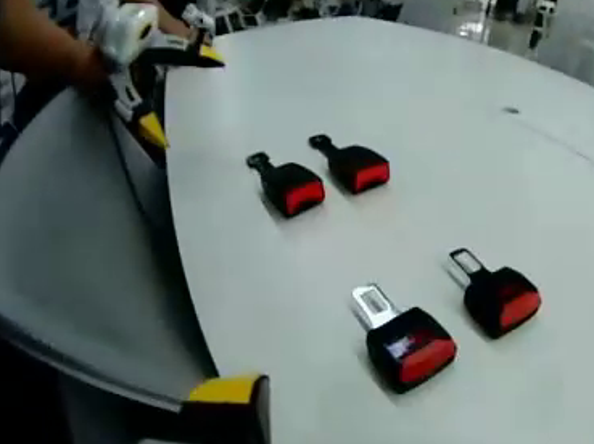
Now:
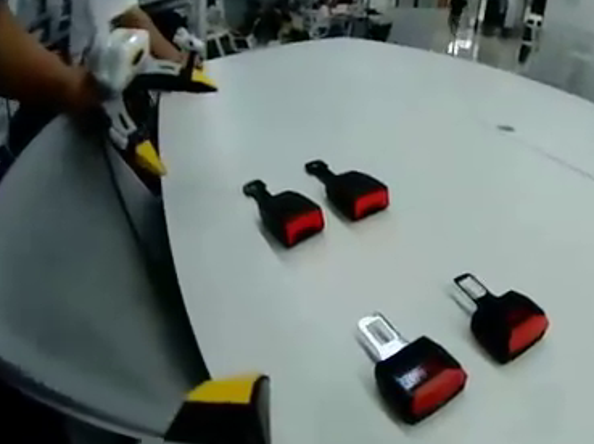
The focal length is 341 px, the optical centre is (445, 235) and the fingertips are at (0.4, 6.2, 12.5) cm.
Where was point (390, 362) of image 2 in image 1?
[381, 331]
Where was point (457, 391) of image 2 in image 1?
[447, 362]
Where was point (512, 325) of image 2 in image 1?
[505, 300]
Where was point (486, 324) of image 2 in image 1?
[479, 298]
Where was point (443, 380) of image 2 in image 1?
[433, 350]
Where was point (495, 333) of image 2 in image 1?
[487, 308]
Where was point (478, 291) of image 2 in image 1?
[473, 266]
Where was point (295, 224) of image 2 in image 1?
[296, 195]
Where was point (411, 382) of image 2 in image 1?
[401, 350]
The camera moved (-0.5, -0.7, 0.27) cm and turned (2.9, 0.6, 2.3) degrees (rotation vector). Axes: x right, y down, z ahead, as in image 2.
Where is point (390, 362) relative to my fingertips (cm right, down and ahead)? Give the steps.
In image 1: (381, 331)
Lens distortion: small
Without the rotation = (381, 331) rotated by (-2.9, -0.6, -2.3) degrees = (381, 353)
Disparity in x = 381 − 390 = -9 px, too small to triangulate
Depth by eye ≈ 21.0 cm
Right of the camera ≈ -3.6 cm
Down from the camera ≈ 8.3 cm
Offset = (right, down, depth) − fingertips = (-3.6, 8.3, 21.0) − (0.4, 6.2, 12.5) = (-4.0, 2.1, 8.5) cm
Between the fingers? no
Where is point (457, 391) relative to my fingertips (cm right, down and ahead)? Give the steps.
In image 1: (447, 362)
Lens distortion: too large to triangulate
Depth by eye ≈ 21.6 cm
Right of the camera ≈ 0.9 cm
Down from the camera ≈ 10.7 cm
Offset = (right, down, depth) − fingertips = (0.9, 10.7, 21.6) − (0.4, 6.2, 12.5) = (0.5, 4.5, 9.1) cm
Between the fingers? no
